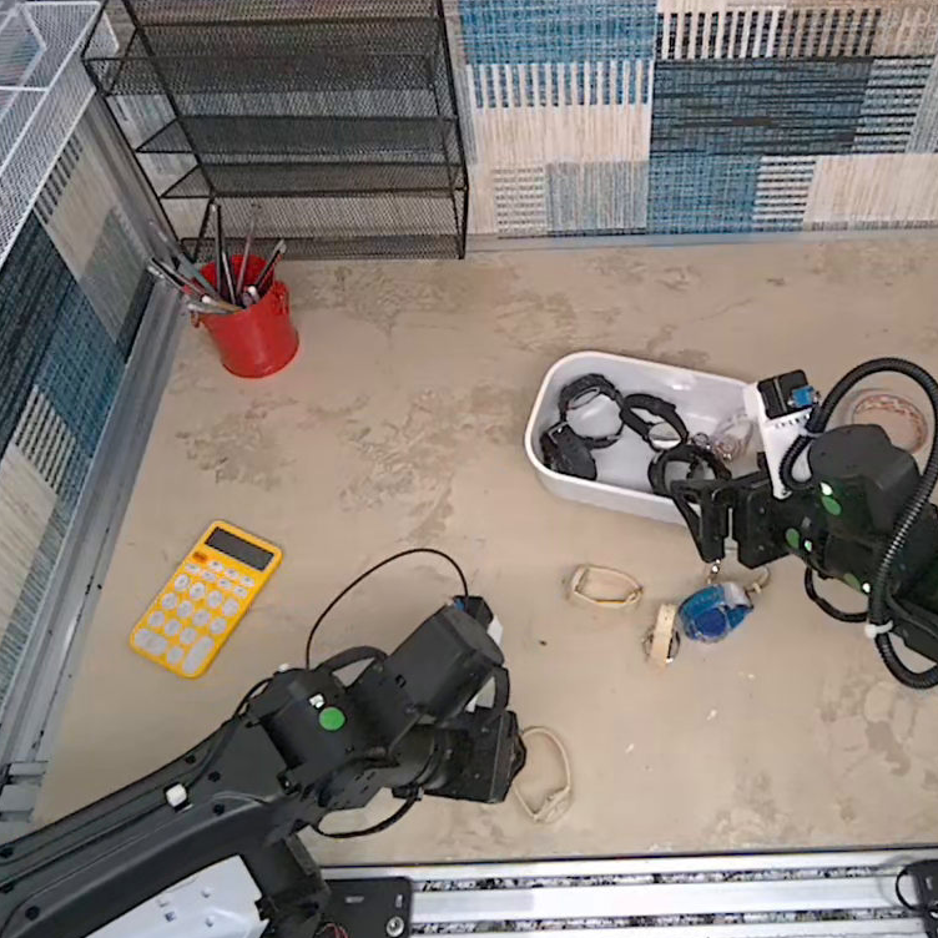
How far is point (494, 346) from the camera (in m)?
1.139
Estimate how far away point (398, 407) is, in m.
1.075
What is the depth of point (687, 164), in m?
1.190
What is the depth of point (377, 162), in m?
1.168
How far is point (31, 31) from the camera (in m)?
0.930
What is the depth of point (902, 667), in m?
0.606
